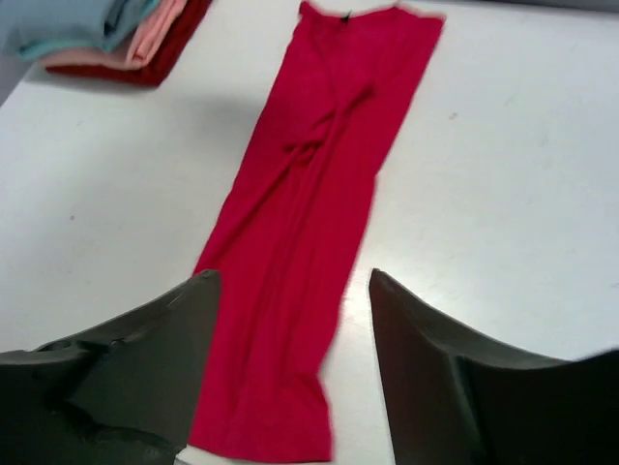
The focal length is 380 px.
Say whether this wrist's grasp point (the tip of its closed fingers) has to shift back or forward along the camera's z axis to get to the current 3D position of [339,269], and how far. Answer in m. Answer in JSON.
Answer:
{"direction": "forward", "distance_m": 0.262}

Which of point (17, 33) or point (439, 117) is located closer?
point (439, 117)

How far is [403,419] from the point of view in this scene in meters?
0.099

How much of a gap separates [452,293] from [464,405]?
363mm

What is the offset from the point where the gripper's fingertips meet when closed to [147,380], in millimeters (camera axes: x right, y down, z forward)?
(-30, 15, -65)

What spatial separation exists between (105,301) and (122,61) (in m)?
0.351

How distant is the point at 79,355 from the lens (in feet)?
0.219

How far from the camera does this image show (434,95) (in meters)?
0.497

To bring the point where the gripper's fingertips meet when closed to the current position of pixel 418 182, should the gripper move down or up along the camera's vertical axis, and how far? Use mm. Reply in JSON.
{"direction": "up", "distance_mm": 83}

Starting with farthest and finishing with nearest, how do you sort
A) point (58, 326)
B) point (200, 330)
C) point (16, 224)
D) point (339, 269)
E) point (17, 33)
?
point (17, 33), point (16, 224), point (58, 326), point (339, 269), point (200, 330)

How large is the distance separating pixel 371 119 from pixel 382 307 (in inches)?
15.83

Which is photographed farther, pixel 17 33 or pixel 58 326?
pixel 17 33

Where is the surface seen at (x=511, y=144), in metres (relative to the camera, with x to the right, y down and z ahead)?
(0.244, -0.113, 0.456)

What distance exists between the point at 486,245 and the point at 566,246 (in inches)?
3.21

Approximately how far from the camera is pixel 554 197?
42.5cm

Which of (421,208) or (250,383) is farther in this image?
(421,208)

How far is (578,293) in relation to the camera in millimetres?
383

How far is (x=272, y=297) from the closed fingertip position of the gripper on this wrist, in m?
0.266

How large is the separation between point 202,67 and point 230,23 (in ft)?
0.314

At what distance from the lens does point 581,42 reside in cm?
49.9

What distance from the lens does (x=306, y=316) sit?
39.6 centimetres

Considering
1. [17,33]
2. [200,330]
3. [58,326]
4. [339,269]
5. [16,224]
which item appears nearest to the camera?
[200,330]

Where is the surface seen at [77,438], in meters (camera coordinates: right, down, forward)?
(-0.039, 0.034, 0.063)

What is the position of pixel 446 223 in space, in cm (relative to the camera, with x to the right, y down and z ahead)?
(15.5, -1.7, 43.0)

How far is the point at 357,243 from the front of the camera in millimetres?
421

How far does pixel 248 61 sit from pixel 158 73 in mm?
139

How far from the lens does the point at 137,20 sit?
0.548m
